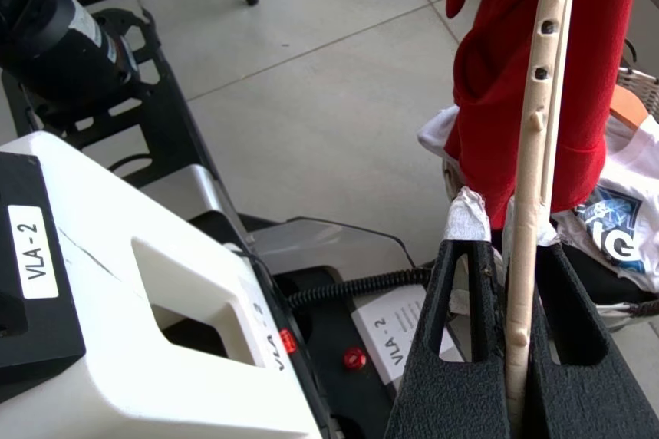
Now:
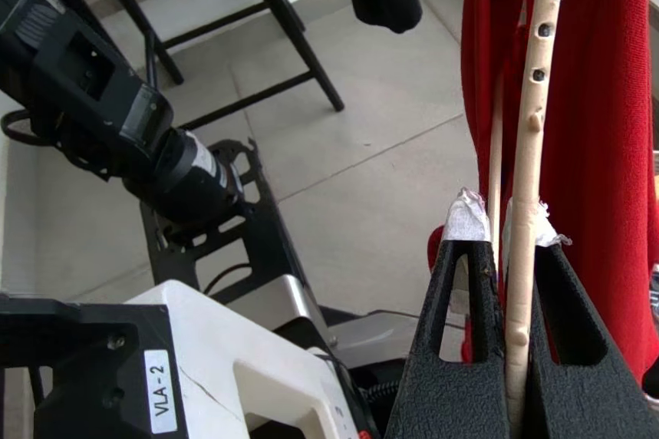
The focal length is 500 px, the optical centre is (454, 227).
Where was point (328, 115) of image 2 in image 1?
[240, 9]
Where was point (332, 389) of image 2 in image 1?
[250, 286]
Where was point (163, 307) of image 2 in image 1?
[33, 158]
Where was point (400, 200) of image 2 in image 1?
[322, 108]
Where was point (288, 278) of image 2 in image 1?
[197, 168]
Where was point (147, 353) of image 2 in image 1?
[12, 208]
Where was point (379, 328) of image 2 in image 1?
[301, 235]
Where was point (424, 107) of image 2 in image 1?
[349, 8]
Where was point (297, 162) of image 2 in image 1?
[203, 59]
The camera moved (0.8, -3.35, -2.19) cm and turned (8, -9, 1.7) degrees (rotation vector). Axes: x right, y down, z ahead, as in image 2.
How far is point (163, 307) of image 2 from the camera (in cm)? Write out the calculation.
In image 1: (33, 158)
Lens distortion: too large to triangulate
Depth by eye ≈ 25.1 cm
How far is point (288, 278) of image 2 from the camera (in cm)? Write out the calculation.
In image 1: (197, 168)
Lens distortion: small
With the camera's turn undone = (197, 168) rotated by (-8, 9, -1.7) degrees = (290, 246)
Disparity in y = 246 - 278 = -32 px
Pixels from centre = 246 - 227 = 19 px
Depth = (focal length × move down - pixels from centre × move ahead) / disparity = (500 × (-3.35) - 19 × (-2.19)) / (-32) = (-1675 - (-41.61)) / (-32) = -1633.39 / (-32) = 51.0 cm
